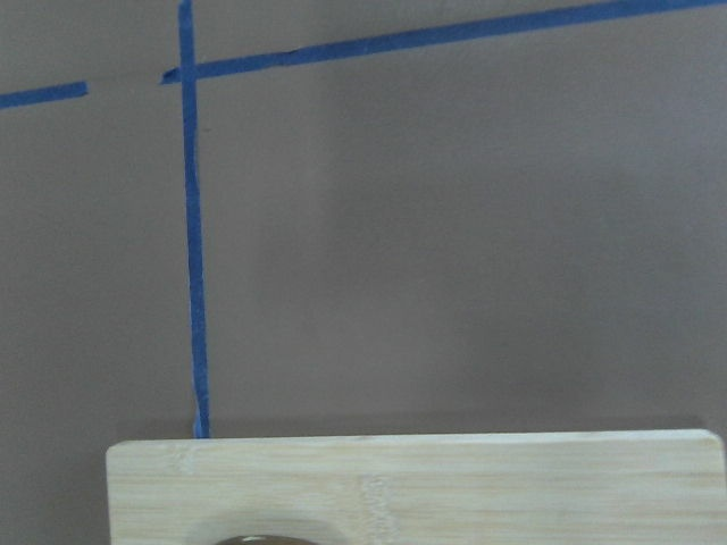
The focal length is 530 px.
1. I want to know how far the point at [565, 506] is from the camera. Use cm.
I'd estimate 26.6 cm.
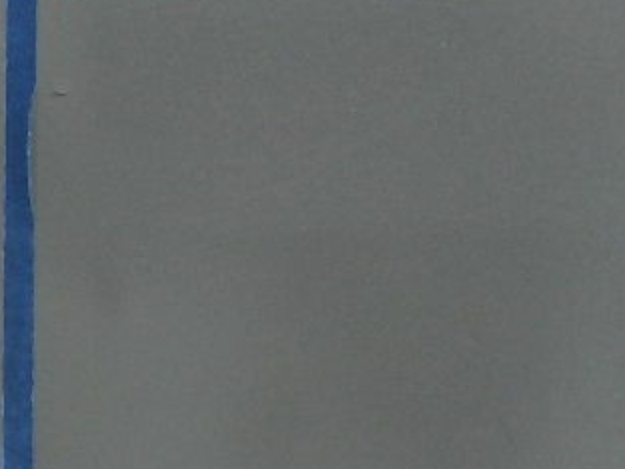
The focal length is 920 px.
2. I want to know how far the point at [608, 438] is from the camera. Use cm.
I'd estimate 27.0 cm.
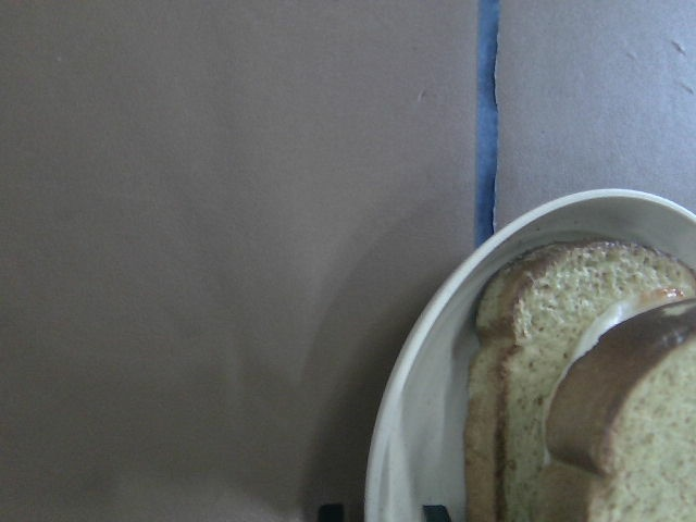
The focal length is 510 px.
3. I want to know how far the point at [583, 70] is from the camera. Use cm.
I'd estimate 21.0 cm.
